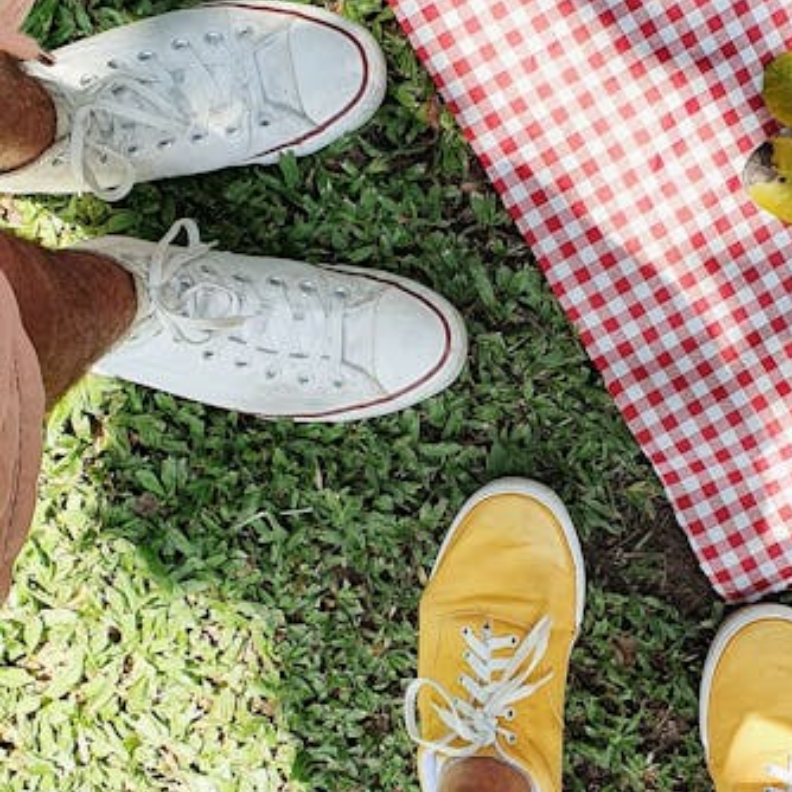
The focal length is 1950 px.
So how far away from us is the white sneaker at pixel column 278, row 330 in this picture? 135.6 cm
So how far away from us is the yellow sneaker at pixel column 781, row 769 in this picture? 136.4 cm
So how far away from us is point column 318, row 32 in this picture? 136.5 cm
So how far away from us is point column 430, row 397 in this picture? 141.5 cm
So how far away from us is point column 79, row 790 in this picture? 144.8 cm
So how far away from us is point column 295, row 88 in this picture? 136.2 cm
